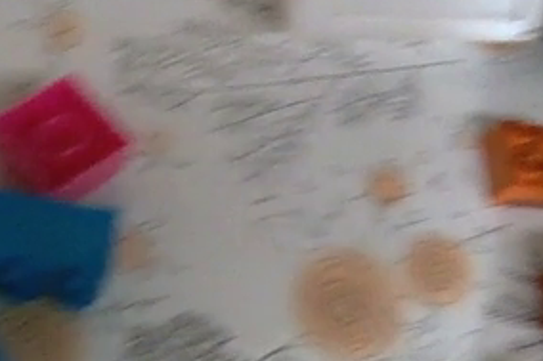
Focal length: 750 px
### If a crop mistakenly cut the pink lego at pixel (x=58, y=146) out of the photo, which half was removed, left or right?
left

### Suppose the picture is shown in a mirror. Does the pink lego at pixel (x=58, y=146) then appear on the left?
no

